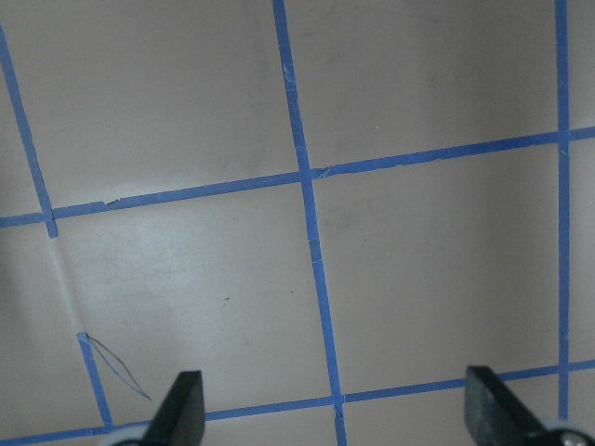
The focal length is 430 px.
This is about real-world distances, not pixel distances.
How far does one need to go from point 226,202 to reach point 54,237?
6.69 inches

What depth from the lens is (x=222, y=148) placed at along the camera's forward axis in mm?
396

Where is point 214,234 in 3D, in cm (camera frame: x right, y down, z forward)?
(-8.2, 1.1, 41.5)

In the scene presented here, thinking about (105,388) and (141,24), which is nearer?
(141,24)

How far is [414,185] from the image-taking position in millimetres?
404

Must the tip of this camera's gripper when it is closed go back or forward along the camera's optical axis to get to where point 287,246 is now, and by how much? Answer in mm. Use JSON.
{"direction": "forward", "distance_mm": 258}

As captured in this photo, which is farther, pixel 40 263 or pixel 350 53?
pixel 40 263

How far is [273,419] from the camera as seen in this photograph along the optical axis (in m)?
0.462

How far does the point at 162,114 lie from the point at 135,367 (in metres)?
0.258

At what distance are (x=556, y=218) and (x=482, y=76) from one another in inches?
6.06

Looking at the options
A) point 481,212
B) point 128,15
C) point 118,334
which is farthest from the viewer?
point 118,334

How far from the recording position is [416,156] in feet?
1.307

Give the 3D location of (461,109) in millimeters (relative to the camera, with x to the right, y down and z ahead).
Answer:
(146, -102, 389)

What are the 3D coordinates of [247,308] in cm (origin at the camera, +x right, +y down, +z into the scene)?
(-5.2, 8.6, 43.3)

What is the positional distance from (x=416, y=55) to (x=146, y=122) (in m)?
0.247

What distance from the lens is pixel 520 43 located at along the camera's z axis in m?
0.376

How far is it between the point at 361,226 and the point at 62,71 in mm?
302

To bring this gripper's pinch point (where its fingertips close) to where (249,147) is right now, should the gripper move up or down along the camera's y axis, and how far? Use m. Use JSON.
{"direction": "up", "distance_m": 0.127}

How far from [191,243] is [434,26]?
0.964 ft

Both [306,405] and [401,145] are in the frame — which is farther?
[306,405]

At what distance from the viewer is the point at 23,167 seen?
399 mm

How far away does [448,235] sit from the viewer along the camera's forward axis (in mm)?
416

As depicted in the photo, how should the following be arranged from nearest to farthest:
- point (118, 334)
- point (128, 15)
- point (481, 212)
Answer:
point (128, 15), point (481, 212), point (118, 334)

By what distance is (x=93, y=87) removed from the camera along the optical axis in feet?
1.257

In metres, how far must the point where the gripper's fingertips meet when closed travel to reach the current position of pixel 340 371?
0.306

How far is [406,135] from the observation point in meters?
0.394

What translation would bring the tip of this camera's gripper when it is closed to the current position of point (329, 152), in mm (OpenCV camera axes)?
(16, -122, 237)
